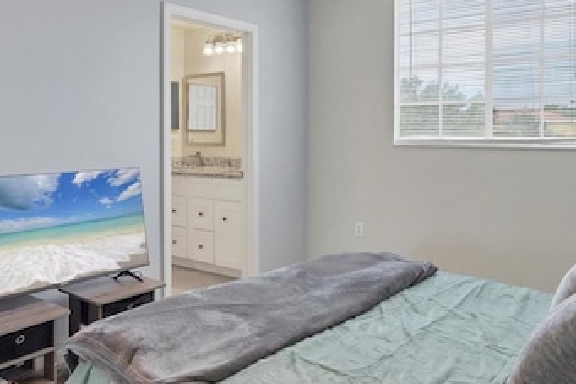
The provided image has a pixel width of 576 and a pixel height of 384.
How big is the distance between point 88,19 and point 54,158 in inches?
33.1

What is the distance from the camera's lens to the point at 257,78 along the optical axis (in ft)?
13.9

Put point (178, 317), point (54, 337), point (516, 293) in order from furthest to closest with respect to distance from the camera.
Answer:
point (54, 337), point (516, 293), point (178, 317)

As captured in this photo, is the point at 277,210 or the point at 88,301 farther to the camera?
the point at 277,210

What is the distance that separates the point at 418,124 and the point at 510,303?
217 centimetres

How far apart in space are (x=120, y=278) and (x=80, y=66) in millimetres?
1264

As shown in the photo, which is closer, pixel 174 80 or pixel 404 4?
pixel 404 4

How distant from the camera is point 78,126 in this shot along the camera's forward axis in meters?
3.19

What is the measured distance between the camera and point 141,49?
11.3 feet

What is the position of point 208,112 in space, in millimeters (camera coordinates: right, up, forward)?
(-854, 880, 5812)

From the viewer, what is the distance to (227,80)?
563 centimetres

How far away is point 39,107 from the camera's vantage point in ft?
9.85

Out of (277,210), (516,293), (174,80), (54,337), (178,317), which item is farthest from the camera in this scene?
(174,80)

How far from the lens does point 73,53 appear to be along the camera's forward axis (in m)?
3.12

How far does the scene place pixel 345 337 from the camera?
1.87m

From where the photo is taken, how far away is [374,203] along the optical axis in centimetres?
433

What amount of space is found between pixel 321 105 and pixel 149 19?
169 cm

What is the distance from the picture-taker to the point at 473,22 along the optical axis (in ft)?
12.3

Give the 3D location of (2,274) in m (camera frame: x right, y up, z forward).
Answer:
(-1.31, -0.37, 2.60)

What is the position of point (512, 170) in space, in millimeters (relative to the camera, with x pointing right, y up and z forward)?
(1555, 156, 3574)

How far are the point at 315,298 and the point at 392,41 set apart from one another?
8.79 ft

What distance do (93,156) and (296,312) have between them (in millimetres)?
1877

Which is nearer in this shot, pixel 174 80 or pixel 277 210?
pixel 277 210
